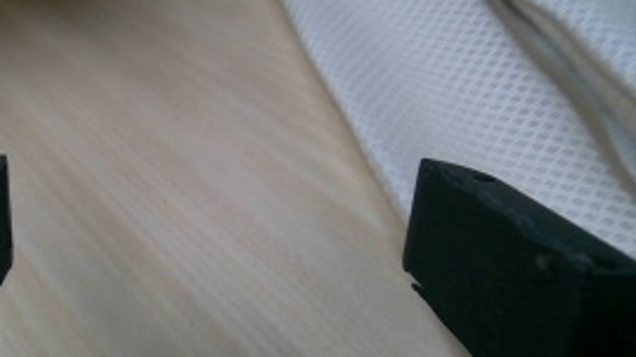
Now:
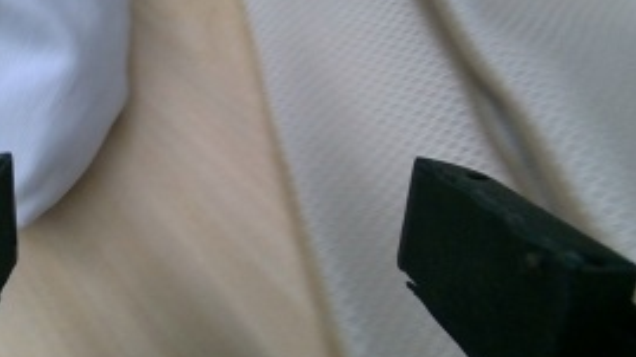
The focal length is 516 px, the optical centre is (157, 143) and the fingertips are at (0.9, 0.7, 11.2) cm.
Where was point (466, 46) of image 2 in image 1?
out of view
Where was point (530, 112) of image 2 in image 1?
[568, 18]
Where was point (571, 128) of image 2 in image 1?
[613, 26]
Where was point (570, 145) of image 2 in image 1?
[615, 40]
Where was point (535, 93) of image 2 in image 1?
[569, 1]
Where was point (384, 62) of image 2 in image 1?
[411, 0]
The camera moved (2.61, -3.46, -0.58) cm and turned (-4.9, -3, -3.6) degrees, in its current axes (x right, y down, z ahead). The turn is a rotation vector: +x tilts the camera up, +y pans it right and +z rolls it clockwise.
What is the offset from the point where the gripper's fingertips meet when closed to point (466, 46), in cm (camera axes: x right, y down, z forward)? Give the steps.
Match in image 1: out of view, so can't triangulate
Estimated depth ~ 17.7 cm
Right of the camera = (x - centre x) * depth / focal length = (466 - 157) * 17.7 / 516 = 10.6 cm
Down from the camera = (y - centre y) * depth / focal length = (46 - 143) * 17.7 / 516 = -3.3 cm
From the fingertips = (right, down, depth) - fingertips = (10.6, -3.3, 17.7) - (0.9, 0.7, 11.2) = (9.7, -4.0, 6.5) cm
Would the fingertips close on that exact spot? no
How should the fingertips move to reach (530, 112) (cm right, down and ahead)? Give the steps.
Match in image 1: (568, 18)
Lens distortion: small
Corrected for the turn = (568, 18) rotated by (4.9, 3, 3.6) degrees = (634, -8)
Shift in y = -8 - 112 = -120 px
Pixels from centre = -8 - 143 = -151 px
Depth = (focal length * move down - pixels from centre * move ahead) / shift = (516 * (-3.46) - (-151) * (-0.58)) / (-120) = (-1785.36 - 87.58) / (-120) = -1872.94 / (-120) = 15.6 cm
Right of the camera ~ 11.4 cm
Down from the camera ~ -1.0 cm
From the fingertips = (right, down, depth) - fingertips = (11.4, -1.0, 15.6) - (0.9, 0.7, 11.2) = (10.5, -1.7, 4.4) cm
Would the fingertips close on that exact spot? no
